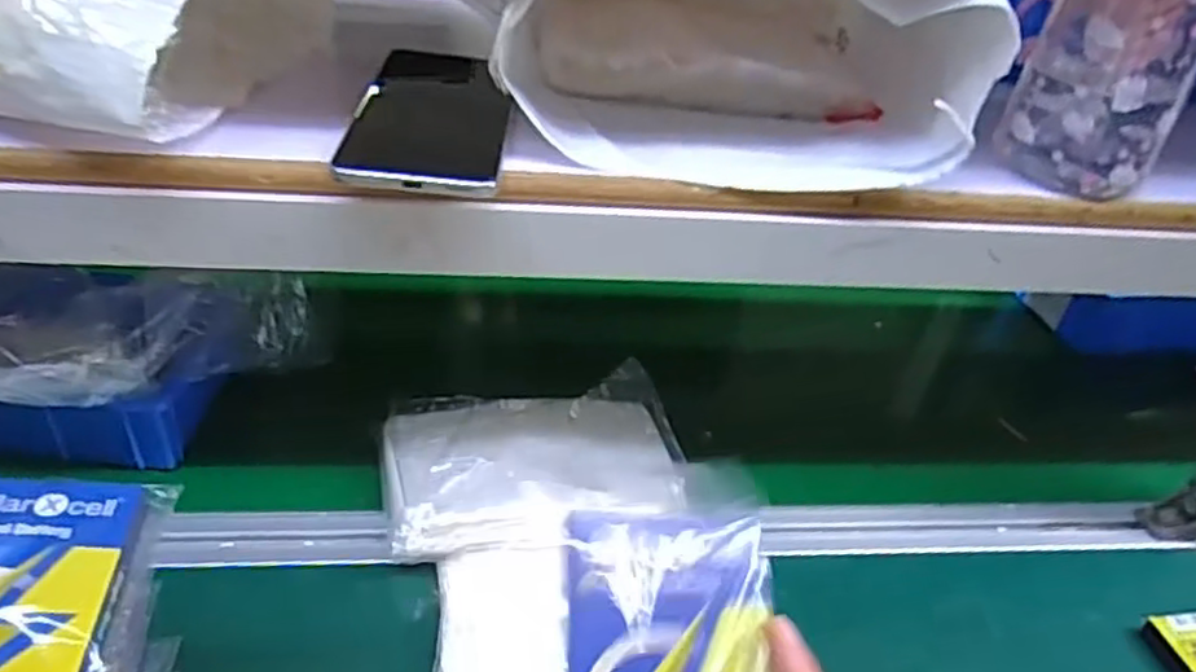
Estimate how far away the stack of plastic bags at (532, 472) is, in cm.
55.9
